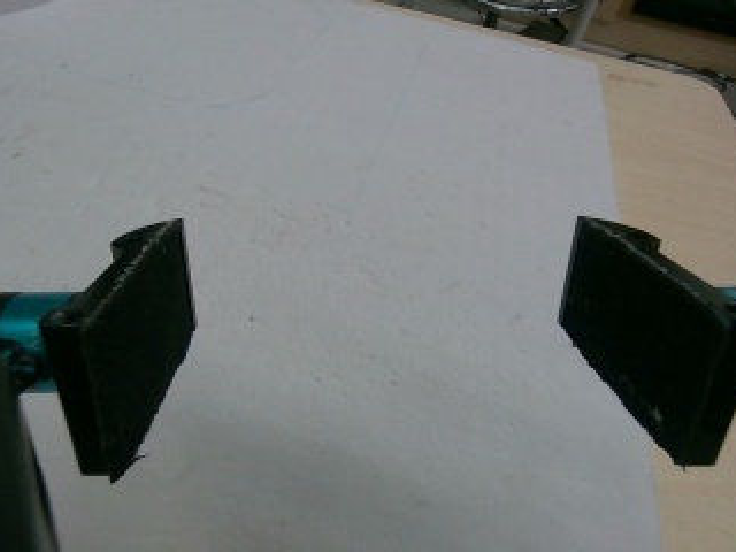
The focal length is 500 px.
[request] Does the white mat at (311, 148) appear deeper in the image than the point at (316, 336)? (Y/N)
[reply] Y
[request] Distance from camera to the point at (247, 79) minus distance to the point at (461, 502): what is it? In mm, please. Roughly is fine.
[reply] 148
[request] What is the depth value of the point at (727, 123)? In mm, please. Roughly is fine.
[reply] 390
[request] Give me the range from the camera to the point at (642, 525). In mm, please. Roughly is fine.
[reply] 144
[request] Could you check which is nearer to the camera, the point at (502, 81) or the point at (491, 180)?
[reply] point at (491, 180)
[request] Any idea how far the point at (247, 79) is from the white mat at (311, 148)? In mm, please. Roughly is fine.
[reply] 78
